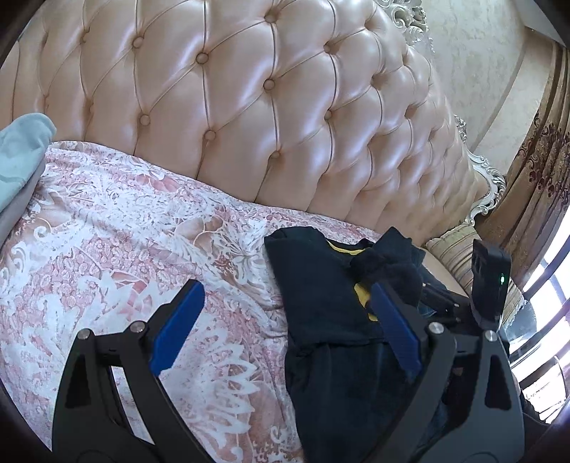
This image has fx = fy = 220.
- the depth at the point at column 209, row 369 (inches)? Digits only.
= 5.5
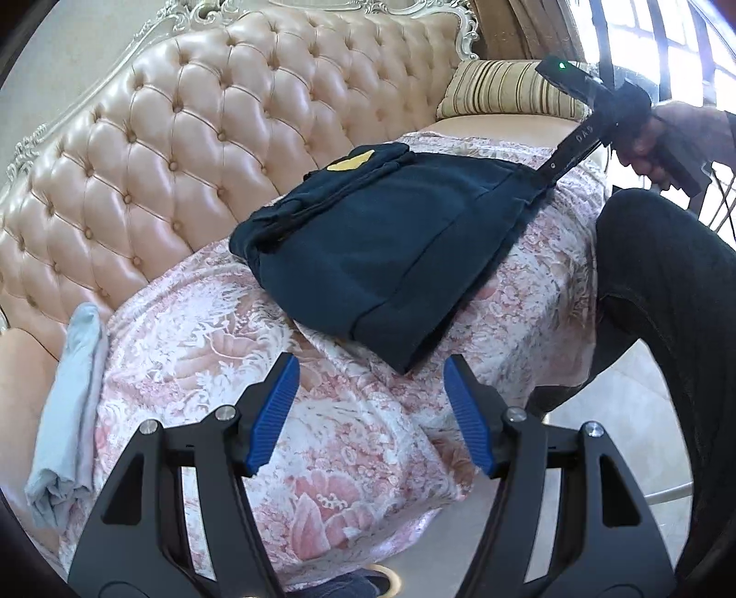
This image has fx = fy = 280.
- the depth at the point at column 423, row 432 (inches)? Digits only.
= 6.9
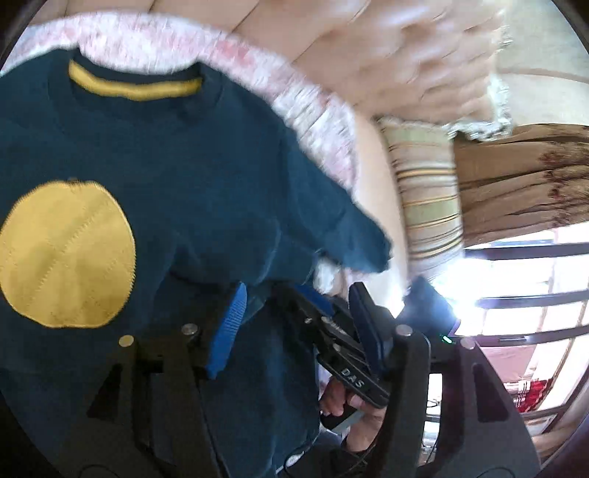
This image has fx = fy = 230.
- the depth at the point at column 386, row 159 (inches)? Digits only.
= 24.3
